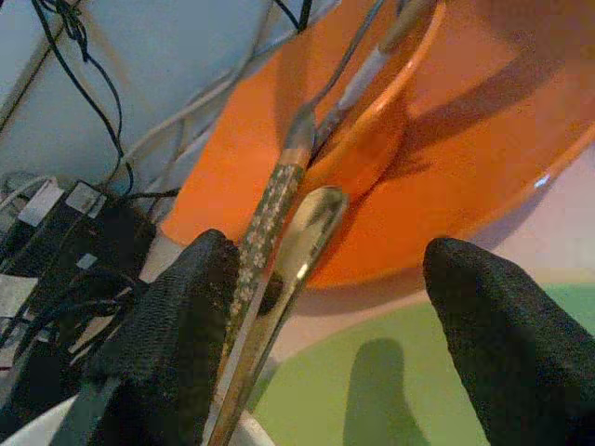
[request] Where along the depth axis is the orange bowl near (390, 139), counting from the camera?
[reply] Close to 0.18 meters.
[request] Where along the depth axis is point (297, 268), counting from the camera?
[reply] Close to 0.10 meters.
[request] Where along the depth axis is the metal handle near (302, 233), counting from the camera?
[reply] Close to 0.11 meters.
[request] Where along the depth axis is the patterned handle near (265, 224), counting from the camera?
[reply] Close to 0.13 meters.
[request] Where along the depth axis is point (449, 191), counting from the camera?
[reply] Close to 0.16 meters.
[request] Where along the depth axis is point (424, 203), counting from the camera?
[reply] Close to 0.16 meters.
